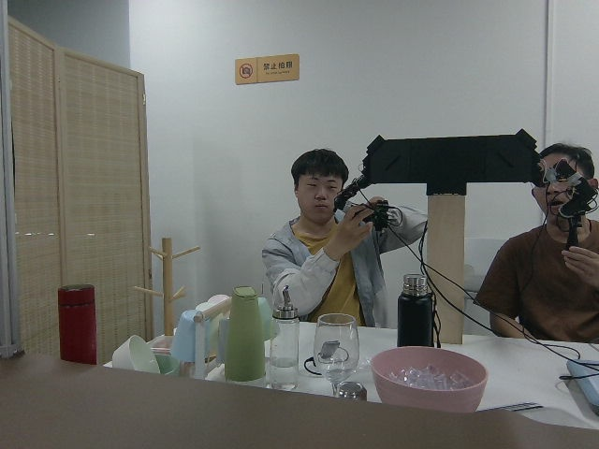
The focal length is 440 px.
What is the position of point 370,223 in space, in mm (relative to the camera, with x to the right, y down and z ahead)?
(216, -12, 1340)

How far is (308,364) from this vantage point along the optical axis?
1.013 m

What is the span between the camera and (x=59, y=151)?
61.78 inches

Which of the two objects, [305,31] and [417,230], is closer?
[417,230]

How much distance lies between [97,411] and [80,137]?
4.414 feet

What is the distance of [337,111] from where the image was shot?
2.527 metres

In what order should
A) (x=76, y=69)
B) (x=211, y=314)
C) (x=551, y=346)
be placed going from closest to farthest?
(x=211, y=314) < (x=551, y=346) < (x=76, y=69)

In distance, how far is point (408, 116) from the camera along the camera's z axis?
7.983ft

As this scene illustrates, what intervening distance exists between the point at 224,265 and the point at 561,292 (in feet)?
6.174

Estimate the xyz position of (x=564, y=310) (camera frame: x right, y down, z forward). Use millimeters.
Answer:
(877, 275, 1437)

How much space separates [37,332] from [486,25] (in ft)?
8.201

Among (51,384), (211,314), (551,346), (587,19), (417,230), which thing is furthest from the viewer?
(587,19)

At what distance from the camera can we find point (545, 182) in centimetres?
112.0

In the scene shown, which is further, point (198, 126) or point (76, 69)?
point (198, 126)

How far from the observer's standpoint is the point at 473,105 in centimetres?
234.5

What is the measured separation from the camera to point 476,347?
1.131m

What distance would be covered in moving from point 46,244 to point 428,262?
1.280 metres

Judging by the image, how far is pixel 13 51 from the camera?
1344 mm

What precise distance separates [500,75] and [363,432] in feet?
7.470

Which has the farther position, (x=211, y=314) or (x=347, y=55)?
(x=347, y=55)

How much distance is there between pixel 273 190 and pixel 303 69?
28.74 inches

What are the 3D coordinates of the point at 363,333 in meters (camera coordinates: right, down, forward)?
(0.182, 0.305, 1.247)

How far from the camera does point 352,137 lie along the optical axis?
2.518m
